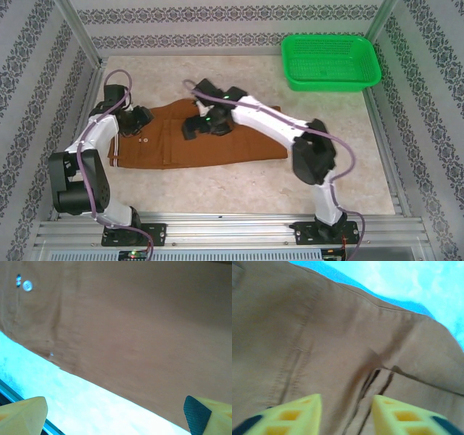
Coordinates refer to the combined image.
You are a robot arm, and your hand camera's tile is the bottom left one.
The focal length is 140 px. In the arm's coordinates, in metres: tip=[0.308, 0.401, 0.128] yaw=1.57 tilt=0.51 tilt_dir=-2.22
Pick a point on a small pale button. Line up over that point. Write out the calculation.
Small pale button: at (27, 285)
Where the gripper would land: (150, 363)
Offset right in the picture: about -0.228 m
Offset up in the picture: about 0.127 m
Picture right, in the arm's axes = (cos(yaw), sin(yaw)) = (cos(1.57), sin(1.57)) = (0.001, 1.000)
Picture up, in the arm's axes = (-sin(yaw), cos(yaw)) = (-1.000, 0.001)
Move = offset right * picture right + offset up * picture up = -0.228 * (0.001, 1.000) + 0.127 * (-1.000, 0.001) = (-0.127, -0.228) m
Goal = tip + move = (0.308, 0.401) + (-0.127, -0.228) = (0.181, 0.173) m
Length of the move = sqrt((-0.127)^2 + (-0.228)^2) = 0.261 m
Lined up to begin with (within 0.02 m)? 0.261 >= 0.02, so no
